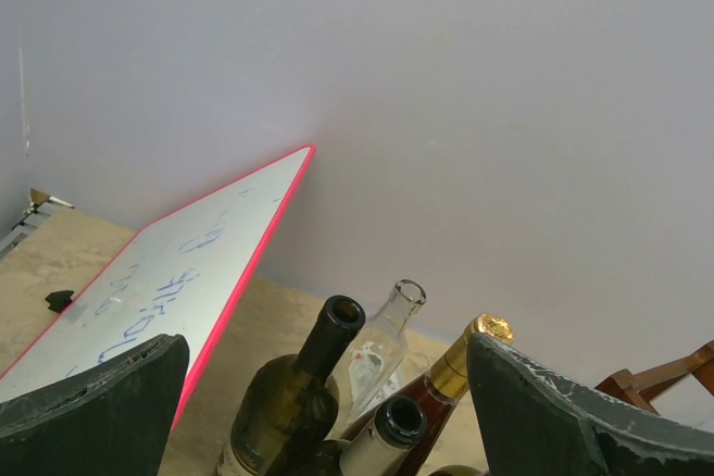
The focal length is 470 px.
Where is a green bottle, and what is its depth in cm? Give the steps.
Pixel: (286, 415)
Edges: (250, 384), (325, 434)
Span in pixels = √((325 - 250)² + (434 - 384)²) = 90 px
Physical span ≈ 6.9 cm
Depth = focal length · physical span / span in pixels = 470 · 6.9 / 90 = 36.0 cm
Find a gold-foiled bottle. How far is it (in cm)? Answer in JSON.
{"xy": [436, 390], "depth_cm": 32.8}
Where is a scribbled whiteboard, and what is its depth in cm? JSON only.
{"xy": [167, 288], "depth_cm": 40.4}
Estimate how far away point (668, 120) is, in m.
0.499
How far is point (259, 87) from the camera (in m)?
0.534
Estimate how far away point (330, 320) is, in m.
0.296
